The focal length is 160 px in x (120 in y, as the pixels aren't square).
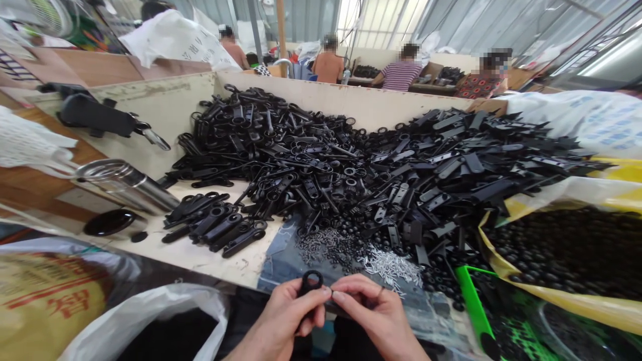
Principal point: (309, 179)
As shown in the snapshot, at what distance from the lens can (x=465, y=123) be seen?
38.8cm

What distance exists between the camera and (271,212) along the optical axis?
39.3 centimetres

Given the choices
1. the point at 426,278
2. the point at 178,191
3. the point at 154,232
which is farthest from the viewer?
the point at 178,191

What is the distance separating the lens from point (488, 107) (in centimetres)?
40.1

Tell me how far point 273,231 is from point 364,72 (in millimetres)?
2816

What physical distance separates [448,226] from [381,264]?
190mm

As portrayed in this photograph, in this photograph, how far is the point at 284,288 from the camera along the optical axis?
24.1cm

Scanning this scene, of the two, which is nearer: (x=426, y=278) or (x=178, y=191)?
(x=426, y=278)

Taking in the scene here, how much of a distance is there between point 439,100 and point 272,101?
1.512 ft

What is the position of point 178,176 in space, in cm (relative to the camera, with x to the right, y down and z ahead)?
(-37.5, -1.3, 45.4)

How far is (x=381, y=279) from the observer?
12.09 inches

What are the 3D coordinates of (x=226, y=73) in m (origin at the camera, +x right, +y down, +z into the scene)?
(-0.252, -0.429, 0.483)

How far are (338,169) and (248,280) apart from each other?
376 millimetres

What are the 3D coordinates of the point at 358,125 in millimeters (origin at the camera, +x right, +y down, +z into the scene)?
(166, -242, 532)

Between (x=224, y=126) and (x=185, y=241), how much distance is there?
1.292ft

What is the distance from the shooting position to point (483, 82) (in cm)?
150.2

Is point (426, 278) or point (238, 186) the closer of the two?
point (426, 278)

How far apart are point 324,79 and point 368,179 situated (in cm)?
212.5

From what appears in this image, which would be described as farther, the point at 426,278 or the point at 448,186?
the point at 448,186

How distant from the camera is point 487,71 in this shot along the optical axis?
4.719 feet

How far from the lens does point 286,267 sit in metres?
0.31

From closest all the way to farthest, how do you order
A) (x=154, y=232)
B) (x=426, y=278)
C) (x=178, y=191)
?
1. (x=426, y=278)
2. (x=154, y=232)
3. (x=178, y=191)

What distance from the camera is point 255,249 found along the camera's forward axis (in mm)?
339
